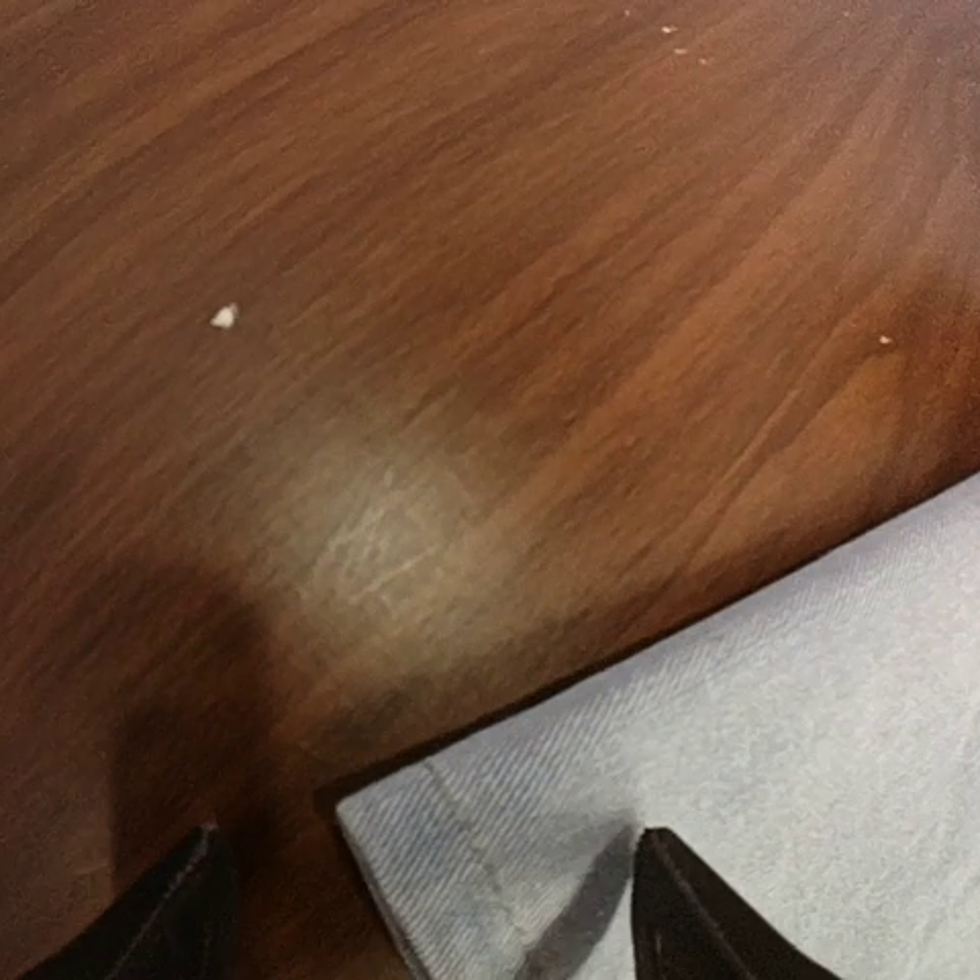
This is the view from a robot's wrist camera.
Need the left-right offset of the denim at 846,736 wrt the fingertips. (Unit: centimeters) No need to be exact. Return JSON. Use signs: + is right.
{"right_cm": 8}
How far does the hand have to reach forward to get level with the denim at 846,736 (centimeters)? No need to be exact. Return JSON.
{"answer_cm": 2}
